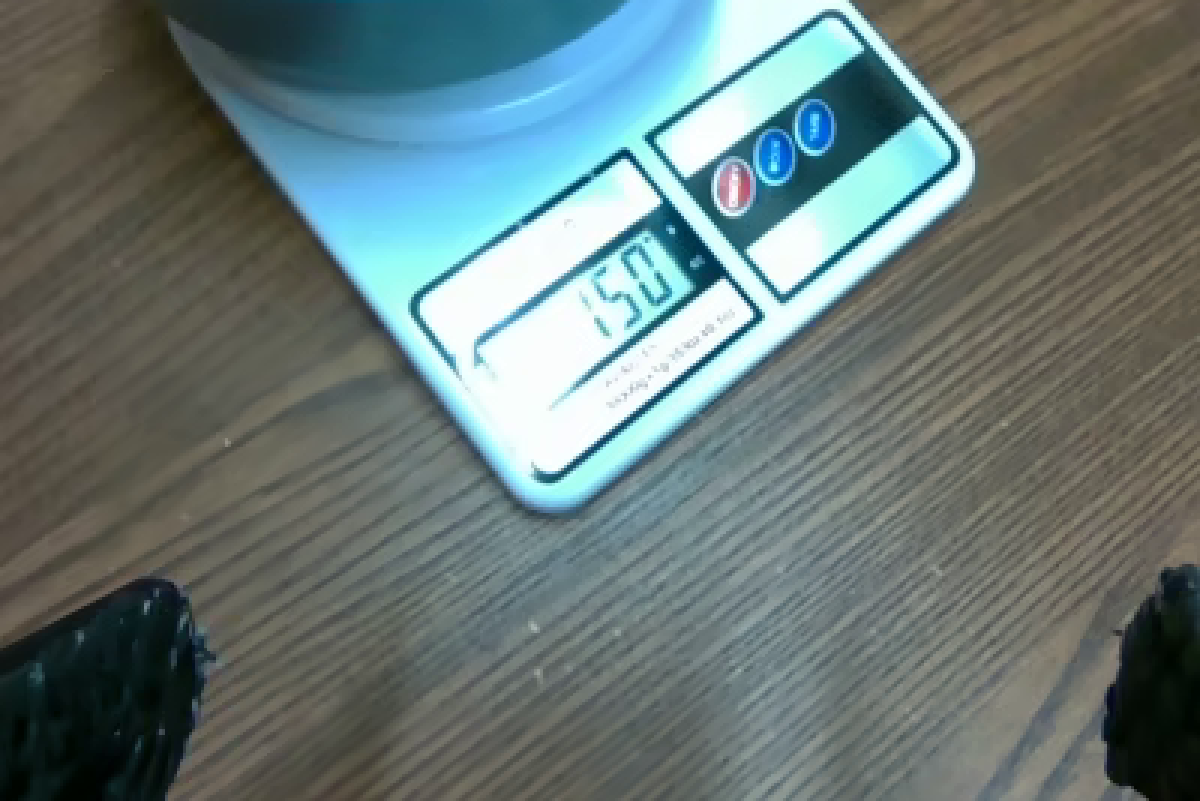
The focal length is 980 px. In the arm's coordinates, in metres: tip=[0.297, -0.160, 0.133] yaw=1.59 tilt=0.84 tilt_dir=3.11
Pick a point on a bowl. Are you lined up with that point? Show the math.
Bowl: pixel (403, 19)
Going straight down, the gripper lands at: (635, 667)
Gap right in the picture ≈ -0.047 m
Gap up in the picture ≈ 0.107 m
Picture right, in the arm's axes = (cos(yaw), sin(yaw)) = (cos(1.59), sin(1.59)) = (-0.019, 1.000)
Picture up, in the arm's axes = (-sin(yaw), cos(yaw)) = (-1.000, -0.019)
Move = gap right × picture right + gap up × picture up = -0.047 × (-0.019, 1.000) + 0.107 × (-1.000, -0.019) = (-0.106, -0.049) m
New position = tip + move = (0.297, -0.160) + (-0.106, -0.049) = (0.191, -0.209) m
Distance to move = √((-0.106)² + (-0.049)²) = 0.117 m
Lined up (within 0.02 m)? 0.117 ≥ 0.02, so no
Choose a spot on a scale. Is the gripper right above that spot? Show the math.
Scale: pixel (868, 157)
Going straight down, the gripper lands at: (635, 667)
Gap right in the picture ≈ 0.057 m
Gap up in the picture ≈ 0.126 m
Picture right, in the arm's axes = (cos(yaw), sin(yaw)) = (cos(1.59), sin(1.59)) = (-0.019, 1.000)
Picture up, in the arm's axes = (-sin(yaw), cos(yaw)) = (-1.000, -0.019)
Move = gap right × picture right + gap up × picture up = 0.057 × (-0.019, 1.000) + 0.126 × (-1.000, -0.019) = (-0.127, 0.055) m
New position = tip + move = (0.297, -0.160) + (-0.127, 0.055) = (0.170, -0.105) m
Distance to move = √((-0.127)² + 0.055²) = 0.138 m
Lined up (within 0.02 m)? 0.138 ≥ 0.02, so no
